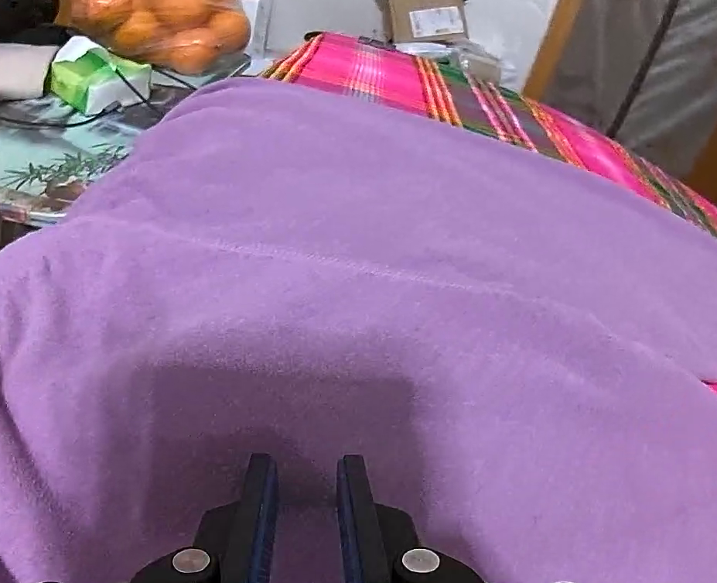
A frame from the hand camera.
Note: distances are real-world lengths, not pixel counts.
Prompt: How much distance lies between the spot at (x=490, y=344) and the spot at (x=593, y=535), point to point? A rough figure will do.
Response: Around 0.08 m

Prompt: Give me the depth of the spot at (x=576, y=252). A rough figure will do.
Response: Around 0.26 m

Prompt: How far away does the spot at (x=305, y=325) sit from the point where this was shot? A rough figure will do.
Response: Around 0.16 m

